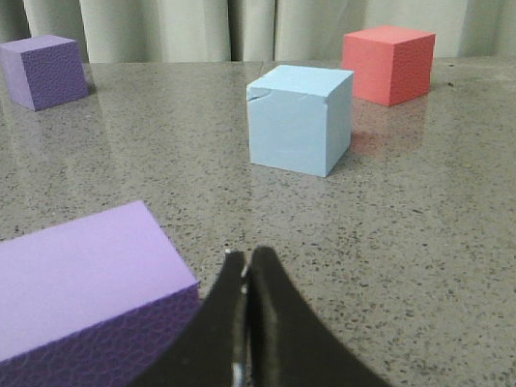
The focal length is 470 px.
Suppose one were moved onto the camera's line of sight to the other, both keeping their distances. Which of the light purple cube at (90, 296) or the smooth pink cube at (390, 57) would do the blocking?
The light purple cube

If I add a logo on one half, which half keeps it off the smooth pink cube at (390, 57), right or left?
Left

Hit the smooth pink cube at (390, 57) from its left side, as seen in the image: would it move toward the picture's middle?
No

Reading the photo left to right like a line of English text, do you come to the light purple cube at (90, 296) after or before the photo's centre?
Before

Does the smooth pink cube at (390, 57) fail to be farther from the camera than the light purple cube at (90, 296)?
No

